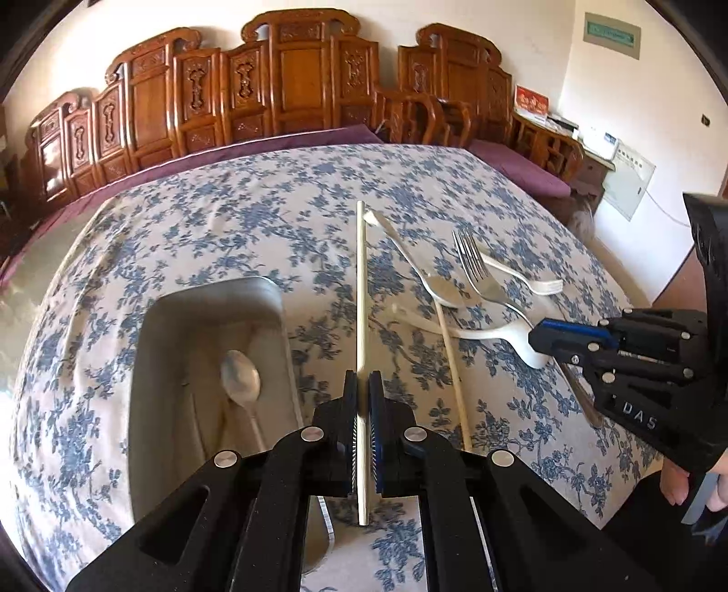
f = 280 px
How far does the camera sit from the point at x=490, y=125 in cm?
118.2 centimeters
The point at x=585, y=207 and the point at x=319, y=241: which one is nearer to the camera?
the point at x=319, y=241
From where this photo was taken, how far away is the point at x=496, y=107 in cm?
112.3 centimeters
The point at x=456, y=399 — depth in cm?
21.2 centimeters
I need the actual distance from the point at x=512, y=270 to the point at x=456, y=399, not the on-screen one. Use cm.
19.4 centimeters
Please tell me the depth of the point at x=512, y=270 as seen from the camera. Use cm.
31.3 centimeters
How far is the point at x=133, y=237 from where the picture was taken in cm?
33.1 centimeters
